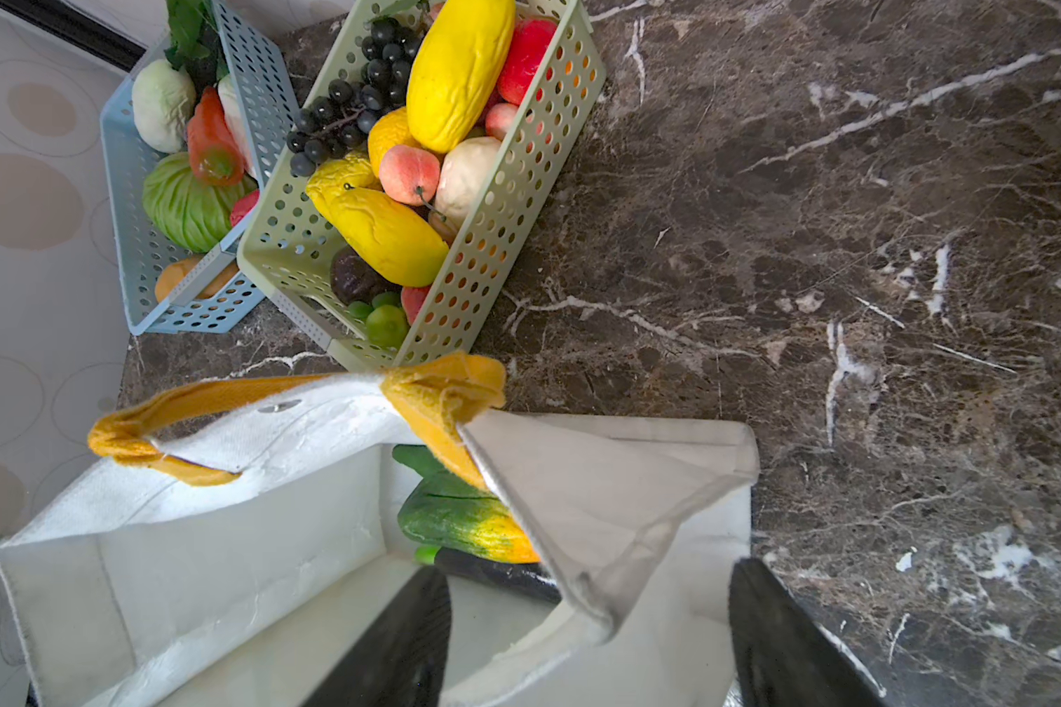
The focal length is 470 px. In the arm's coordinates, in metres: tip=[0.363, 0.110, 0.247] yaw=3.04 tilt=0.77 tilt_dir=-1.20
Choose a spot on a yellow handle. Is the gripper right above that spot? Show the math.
Yellow handle: pixel (121, 432)
Going straight down, the gripper lands at: (729, 472)
Gap right in the picture ~ -0.204 m
Gap up in the picture ~ 0.026 m
Picture right, in the arm's axes = (cos(yaw), sin(yaw)) = (cos(3.04), sin(3.04)) = (-0.995, 0.101)
Picture up, in the arm's axes = (-sin(yaw), cos(yaw)) = (-0.101, -0.995)
Move = gap right * picture right + gap up * picture up = -0.204 * (-0.995, 0.101) + 0.026 * (-0.101, -0.995) = (0.200, -0.046) m
Goal = tip + move = (0.363, 0.110) + (0.200, -0.046) = (0.563, 0.064) m
Length of the move = sqrt(0.200**2 + (-0.046)**2) = 0.205 m
Lined up (within 0.02 m)? 0.205 >= 0.02, so no
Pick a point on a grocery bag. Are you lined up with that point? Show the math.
Grocery bag: pixel (200, 575)
Going straight down, the gripper lands at: (729, 472)
Gap right in the picture ~ -0.254 m
Gap up in the picture ~ -0.044 m
Picture right, in the arm's axes = (cos(yaw), sin(yaw)) = (cos(3.04), sin(3.04)) = (-0.995, 0.101)
Picture up, in the arm's axes = (-sin(yaw), cos(yaw)) = (-0.101, -0.995)
Move = gap right * picture right + gap up * picture up = -0.254 * (-0.995, 0.101) + (-0.044) * (-0.101, -0.995) = (0.257, 0.018) m
Goal = tip + move = (0.363, 0.110) + (0.257, 0.018) = (0.620, 0.128) m
Length of the move = sqrt(0.257**2 + 0.018**2) = 0.258 m
Lined up (within 0.02 m)? 0.258 >= 0.02, so no
